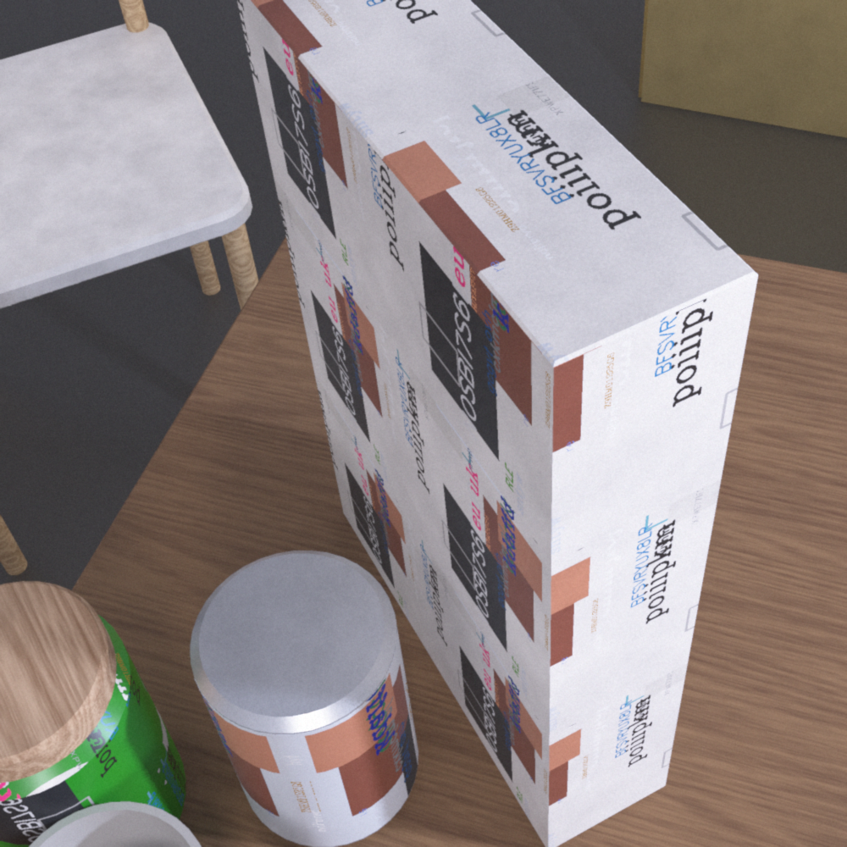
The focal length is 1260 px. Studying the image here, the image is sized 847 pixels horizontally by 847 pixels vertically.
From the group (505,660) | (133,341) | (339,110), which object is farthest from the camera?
(133,341)

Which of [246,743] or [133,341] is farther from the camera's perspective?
[133,341]

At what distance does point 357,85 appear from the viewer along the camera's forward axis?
35.0 cm

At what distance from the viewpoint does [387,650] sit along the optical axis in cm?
43.9

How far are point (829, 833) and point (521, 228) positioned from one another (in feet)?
1.025

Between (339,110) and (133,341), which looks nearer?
(339,110)

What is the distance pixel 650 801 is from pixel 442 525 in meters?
0.163

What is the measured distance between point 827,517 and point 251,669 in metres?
0.296

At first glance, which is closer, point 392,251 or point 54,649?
point 392,251

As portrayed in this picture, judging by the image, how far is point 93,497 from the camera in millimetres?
1696

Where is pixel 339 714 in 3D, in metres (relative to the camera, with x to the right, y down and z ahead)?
(-0.029, 0.099, 0.426)

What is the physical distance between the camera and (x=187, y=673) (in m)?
0.562

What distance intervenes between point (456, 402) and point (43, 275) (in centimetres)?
104.0

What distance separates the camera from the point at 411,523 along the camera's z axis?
481 millimetres

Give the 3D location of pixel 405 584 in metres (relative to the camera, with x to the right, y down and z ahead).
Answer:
(-0.008, 0.069, 0.541)

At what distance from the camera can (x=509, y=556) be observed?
0.374 meters

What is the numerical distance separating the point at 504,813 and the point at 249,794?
0.340 feet

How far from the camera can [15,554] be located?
1600 mm

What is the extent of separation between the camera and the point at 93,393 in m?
1.818

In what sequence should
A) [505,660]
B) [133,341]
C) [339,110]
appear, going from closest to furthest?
[339,110], [505,660], [133,341]

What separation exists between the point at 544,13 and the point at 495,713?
2.072 meters

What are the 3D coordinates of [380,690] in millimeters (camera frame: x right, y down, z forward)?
(-15, 93, 437)

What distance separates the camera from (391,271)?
0.364m
